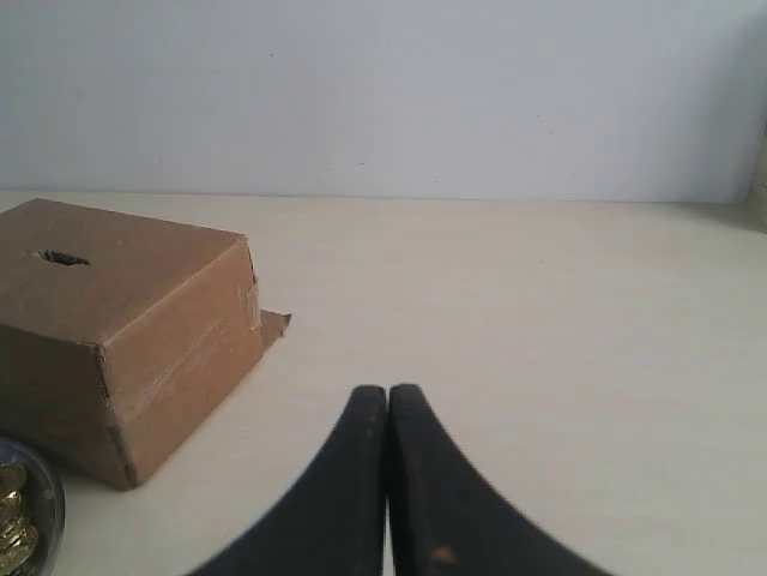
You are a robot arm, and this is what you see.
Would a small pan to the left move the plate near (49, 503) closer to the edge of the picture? no
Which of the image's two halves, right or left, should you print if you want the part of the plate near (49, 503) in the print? left
